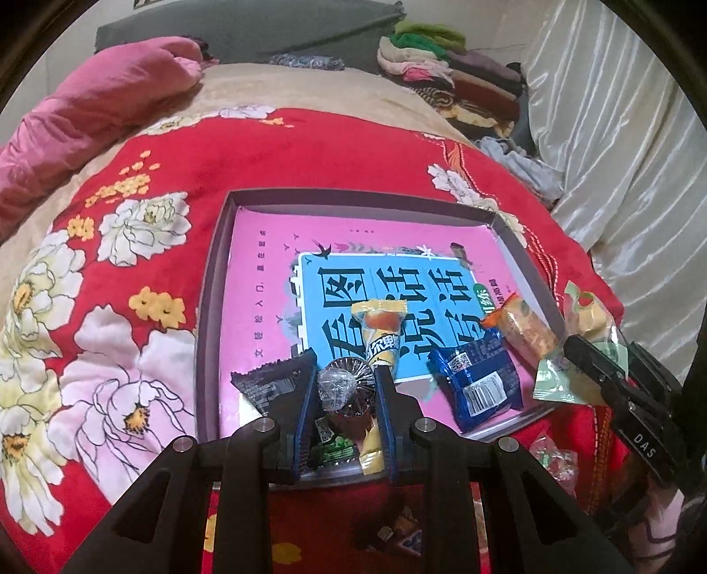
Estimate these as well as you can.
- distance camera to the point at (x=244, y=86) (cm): 61.8
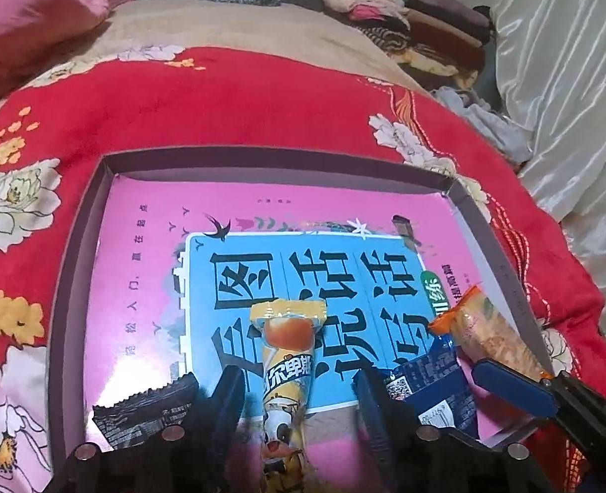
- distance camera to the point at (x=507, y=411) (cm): 15.6
